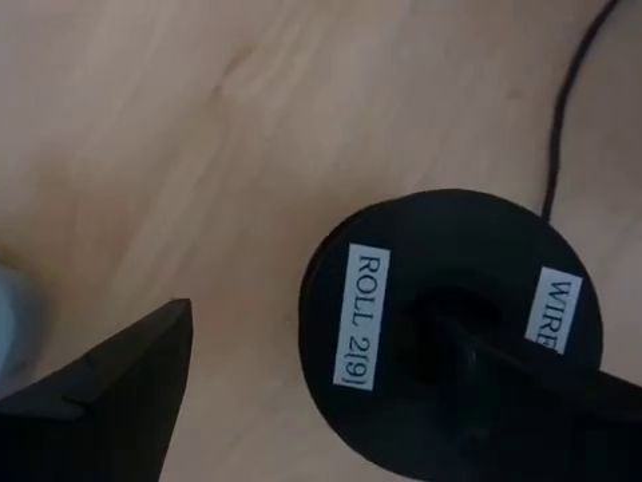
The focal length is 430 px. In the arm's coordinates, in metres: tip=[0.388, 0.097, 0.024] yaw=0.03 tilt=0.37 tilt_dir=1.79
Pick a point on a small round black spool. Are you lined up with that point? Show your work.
Small round black spool: at (471, 245)
Going straight down, the gripper lands at: (307, 320)
Error right in the picture ≈ 0.037 m
Error up in the picture ≈ 0.019 m
Picture right, in the arm's axes = (cos(yaw), sin(yaw)) = (cos(0.03), sin(0.03)) = (1.000, 0.030)
Picture up, in the arm's axes = (-sin(yaw), cos(yaw)) = (-0.030, 1.000)
Move = error right * picture right + error up * picture up = 0.037 * (1.000, 0.030) + 0.019 * (-0.030, 1.000) = (0.036, 0.020) m
Target = tip + move = (0.388, 0.097) + (0.036, 0.020) = (0.424, 0.117) m
Distance to move = sqrt(0.036^2 + 0.020^2) = 0.041 m
Lined up (within 0.02 m)? 0.041 >= 0.02, so no
